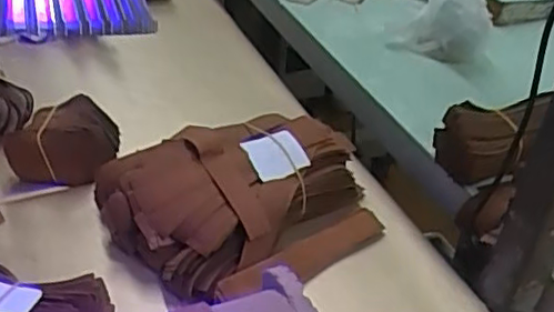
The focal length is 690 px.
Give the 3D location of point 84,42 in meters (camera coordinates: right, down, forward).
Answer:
(-0.202, -0.118, 0.722)

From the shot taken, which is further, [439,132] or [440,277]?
[439,132]

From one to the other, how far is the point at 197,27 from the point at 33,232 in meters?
0.349

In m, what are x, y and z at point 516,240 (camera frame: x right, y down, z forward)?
(0.153, 0.055, 0.445)

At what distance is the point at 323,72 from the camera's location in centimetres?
70.5

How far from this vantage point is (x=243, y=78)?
66.6 centimetres

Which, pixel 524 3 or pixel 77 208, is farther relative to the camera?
pixel 524 3

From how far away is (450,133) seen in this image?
1.792ft

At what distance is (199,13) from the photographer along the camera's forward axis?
0.801 metres

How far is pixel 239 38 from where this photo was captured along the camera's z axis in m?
0.740

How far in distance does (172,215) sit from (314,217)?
117mm

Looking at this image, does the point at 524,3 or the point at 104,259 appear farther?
the point at 524,3

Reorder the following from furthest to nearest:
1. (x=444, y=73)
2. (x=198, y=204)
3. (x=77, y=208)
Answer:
1. (x=444, y=73)
2. (x=77, y=208)
3. (x=198, y=204)

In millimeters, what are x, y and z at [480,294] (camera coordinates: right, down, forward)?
(143, 98, 485)

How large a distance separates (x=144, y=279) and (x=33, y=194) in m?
0.135

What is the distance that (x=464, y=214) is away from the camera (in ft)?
1.741

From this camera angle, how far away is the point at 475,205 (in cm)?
52.1

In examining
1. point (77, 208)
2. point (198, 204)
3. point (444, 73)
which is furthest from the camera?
point (444, 73)

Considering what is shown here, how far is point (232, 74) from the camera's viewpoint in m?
0.661

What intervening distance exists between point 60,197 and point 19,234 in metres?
0.055

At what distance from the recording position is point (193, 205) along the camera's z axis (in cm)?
47.5

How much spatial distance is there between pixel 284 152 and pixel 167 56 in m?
0.274

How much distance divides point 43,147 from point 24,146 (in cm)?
1.6
